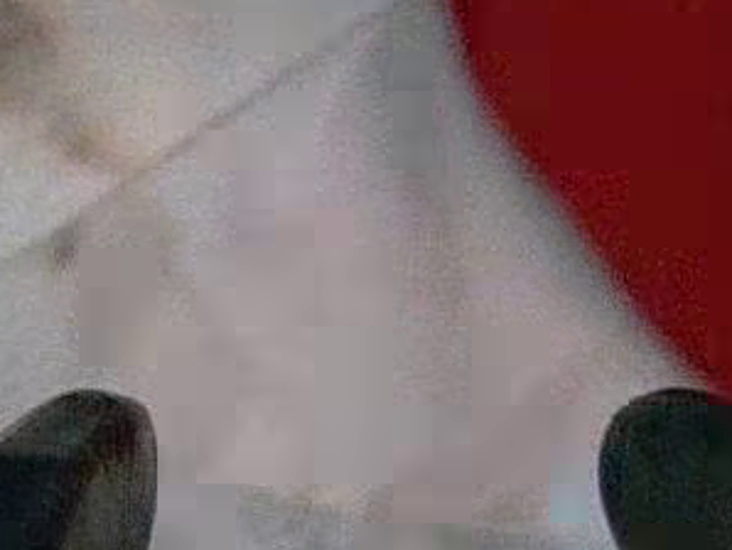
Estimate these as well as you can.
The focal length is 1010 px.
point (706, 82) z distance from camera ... 49.5 cm
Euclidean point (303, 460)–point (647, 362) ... 23.0 cm
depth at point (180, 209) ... 68.6 cm
